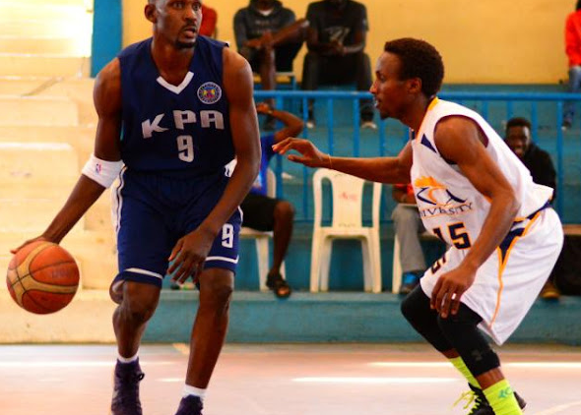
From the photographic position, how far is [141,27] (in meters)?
13.7

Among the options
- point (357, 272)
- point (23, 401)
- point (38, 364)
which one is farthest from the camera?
point (357, 272)

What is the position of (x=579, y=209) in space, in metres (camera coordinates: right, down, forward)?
(2.42, 0.02, 11.11)

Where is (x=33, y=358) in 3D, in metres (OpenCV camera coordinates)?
(-1.64, 0.97, 8.50)

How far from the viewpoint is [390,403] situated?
643cm

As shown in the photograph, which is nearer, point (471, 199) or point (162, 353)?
point (471, 199)

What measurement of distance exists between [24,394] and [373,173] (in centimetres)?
242

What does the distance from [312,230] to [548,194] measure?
5812 millimetres

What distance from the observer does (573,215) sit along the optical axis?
36.3ft

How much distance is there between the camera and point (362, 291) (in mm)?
10365

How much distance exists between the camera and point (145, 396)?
21.6 ft

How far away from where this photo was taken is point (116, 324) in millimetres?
5116

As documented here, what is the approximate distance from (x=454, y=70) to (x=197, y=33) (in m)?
9.38

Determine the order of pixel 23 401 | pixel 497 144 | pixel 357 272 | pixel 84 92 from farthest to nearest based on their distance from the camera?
1. pixel 84 92
2. pixel 357 272
3. pixel 23 401
4. pixel 497 144

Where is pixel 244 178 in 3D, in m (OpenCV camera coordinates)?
(-0.17, -0.11, 4.93)

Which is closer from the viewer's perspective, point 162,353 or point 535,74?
point 162,353

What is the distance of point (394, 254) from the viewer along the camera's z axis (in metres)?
10.3

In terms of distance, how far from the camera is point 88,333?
957cm

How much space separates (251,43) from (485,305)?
7.62m

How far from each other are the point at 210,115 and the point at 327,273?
17.7 feet

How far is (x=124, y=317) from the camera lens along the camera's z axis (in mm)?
5050

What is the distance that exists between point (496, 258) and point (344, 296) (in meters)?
5.13
